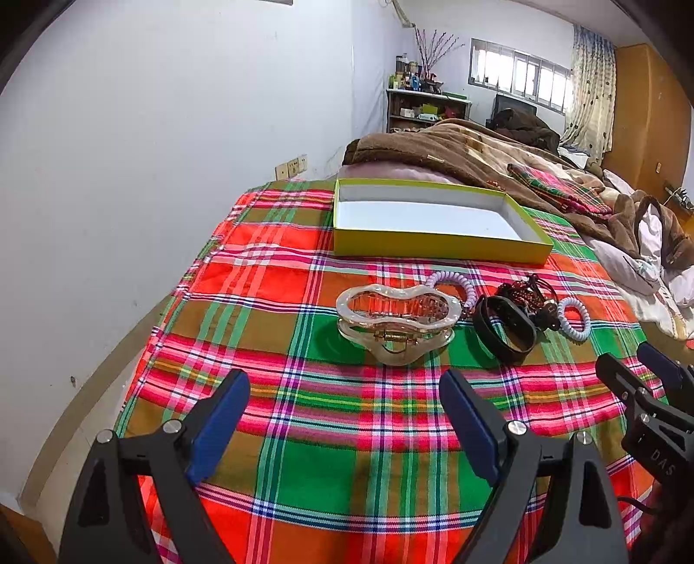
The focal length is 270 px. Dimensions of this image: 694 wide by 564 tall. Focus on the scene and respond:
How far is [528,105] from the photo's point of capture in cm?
151.8

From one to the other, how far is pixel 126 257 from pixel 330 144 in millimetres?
1303

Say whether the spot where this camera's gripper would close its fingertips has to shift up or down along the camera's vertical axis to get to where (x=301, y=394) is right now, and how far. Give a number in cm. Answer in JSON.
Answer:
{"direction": "down", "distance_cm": 3.0}

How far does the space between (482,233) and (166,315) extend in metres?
0.388

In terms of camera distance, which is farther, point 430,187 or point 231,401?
point 430,187

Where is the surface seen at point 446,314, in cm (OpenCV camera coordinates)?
(7.5, 1.1, 18.3)

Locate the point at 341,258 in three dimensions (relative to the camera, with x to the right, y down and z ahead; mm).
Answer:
(-1, -42, 277)

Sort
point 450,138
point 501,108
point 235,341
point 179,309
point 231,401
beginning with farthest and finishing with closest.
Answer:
point 501,108 > point 450,138 > point 179,309 > point 235,341 > point 231,401

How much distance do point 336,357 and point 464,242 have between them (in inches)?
7.18

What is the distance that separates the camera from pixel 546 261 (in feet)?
0.924

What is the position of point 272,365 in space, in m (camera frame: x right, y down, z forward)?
(-0.052, 0.050, 0.188)

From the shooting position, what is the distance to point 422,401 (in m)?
0.168

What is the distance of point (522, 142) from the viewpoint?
1554 millimetres

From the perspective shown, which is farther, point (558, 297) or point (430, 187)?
point (430, 187)

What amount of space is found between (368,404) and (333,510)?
0.247 feet

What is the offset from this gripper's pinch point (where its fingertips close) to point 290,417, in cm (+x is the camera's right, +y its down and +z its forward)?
(-3.4, 4.2, 2.8)

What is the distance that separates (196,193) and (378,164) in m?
0.672

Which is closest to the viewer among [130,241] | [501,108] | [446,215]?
[446,215]

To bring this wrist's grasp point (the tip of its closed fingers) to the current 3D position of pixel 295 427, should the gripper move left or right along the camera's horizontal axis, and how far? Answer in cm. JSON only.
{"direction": "left", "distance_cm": 3.0}

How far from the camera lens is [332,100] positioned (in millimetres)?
1272

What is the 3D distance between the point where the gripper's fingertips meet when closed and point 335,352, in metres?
0.068

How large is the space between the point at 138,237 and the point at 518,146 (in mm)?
2060

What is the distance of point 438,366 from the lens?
186 millimetres

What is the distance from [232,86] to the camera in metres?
0.707

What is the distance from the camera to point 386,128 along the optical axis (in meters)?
2.063

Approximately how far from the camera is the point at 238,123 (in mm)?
827

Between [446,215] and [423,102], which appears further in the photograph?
[423,102]
